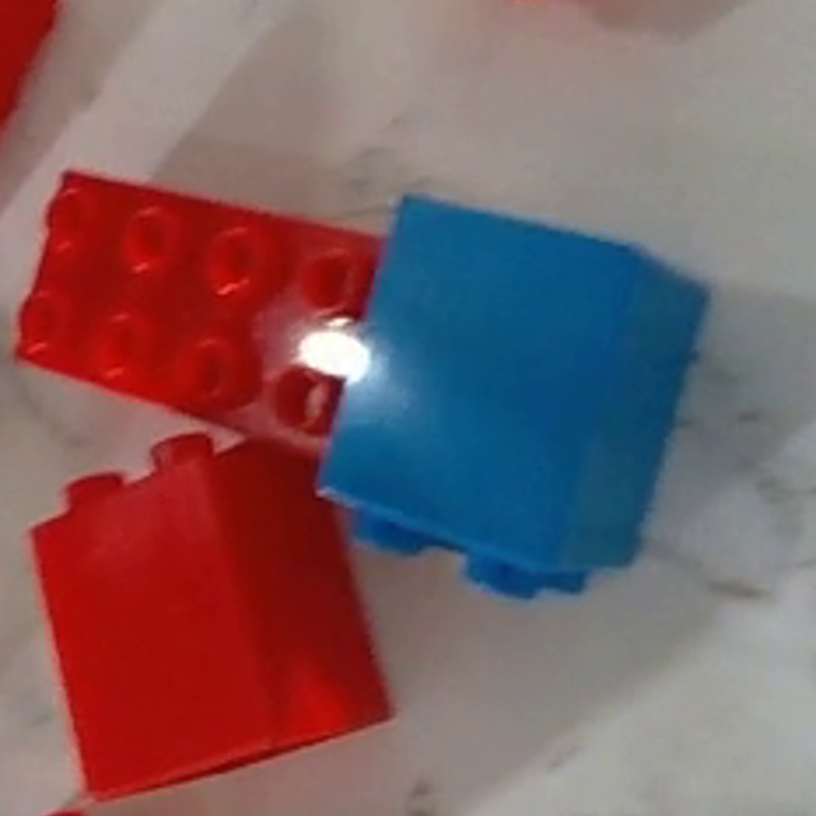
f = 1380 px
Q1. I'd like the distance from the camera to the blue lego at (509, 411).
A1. 0.158 m from the camera.

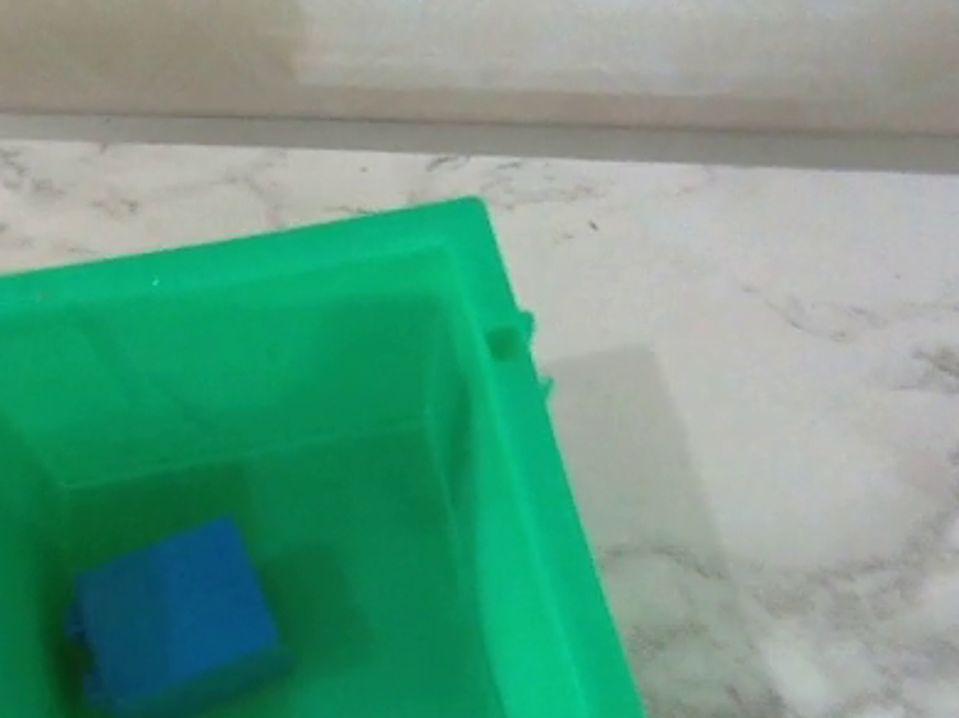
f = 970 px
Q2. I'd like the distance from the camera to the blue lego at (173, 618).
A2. 0.208 m from the camera.

